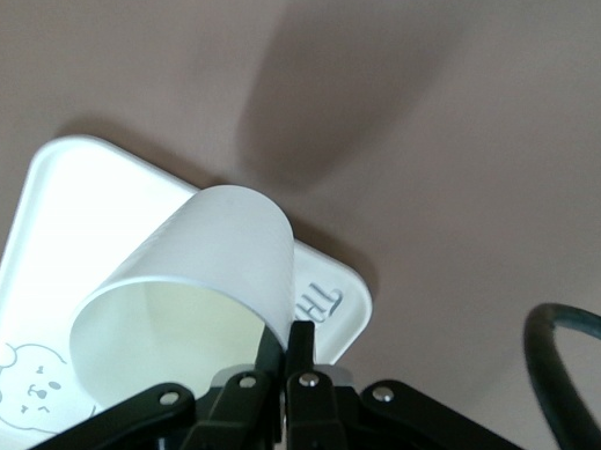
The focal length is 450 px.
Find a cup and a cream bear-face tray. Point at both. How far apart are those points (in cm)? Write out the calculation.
Cup: pixel (183, 311), depth ~ 19.5 cm
Cream bear-face tray: pixel (93, 199), depth ~ 27.0 cm
Difference in the image plane ~ 9.0 cm
Depth difference = 27.0 - 19.5 = 7.5 cm
Distance = sqrt(difference in the image plane**2 + depth difference**2) = sqrt(9.0**2 + 7.5**2) = 11.7 cm
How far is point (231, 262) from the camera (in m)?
0.145
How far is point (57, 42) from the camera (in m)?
0.237
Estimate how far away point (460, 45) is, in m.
0.226
